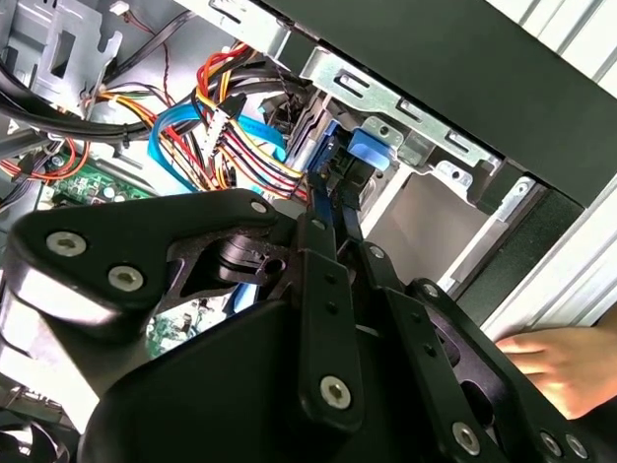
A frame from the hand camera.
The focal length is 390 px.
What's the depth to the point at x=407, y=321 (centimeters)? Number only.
9.1
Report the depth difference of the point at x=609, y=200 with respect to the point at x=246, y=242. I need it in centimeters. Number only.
24.1
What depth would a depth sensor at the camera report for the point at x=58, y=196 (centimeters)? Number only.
30.6
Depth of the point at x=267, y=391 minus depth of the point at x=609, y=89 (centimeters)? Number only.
-24.2
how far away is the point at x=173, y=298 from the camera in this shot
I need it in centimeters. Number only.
10.1
